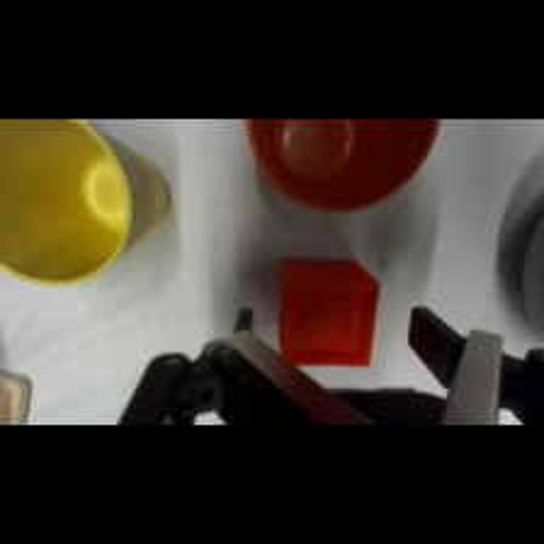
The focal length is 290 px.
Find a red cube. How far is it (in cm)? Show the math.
Pixel: (329, 312)
Edge pixels: (280, 313), (375, 313)
Apparent size = 375 - 280 = 95 px
Physical size ≈ 5.6 cm
Distance from the camera = focal length × physical size / apparent size = 290 × 5.6 / 95 = 17.1 cm
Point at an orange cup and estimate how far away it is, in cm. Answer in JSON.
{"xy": [341, 156], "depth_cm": 19.5}
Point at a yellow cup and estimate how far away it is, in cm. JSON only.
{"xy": [66, 200], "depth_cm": 18.6}
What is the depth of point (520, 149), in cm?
19.6
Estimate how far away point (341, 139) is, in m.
0.193
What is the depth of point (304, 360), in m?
0.183
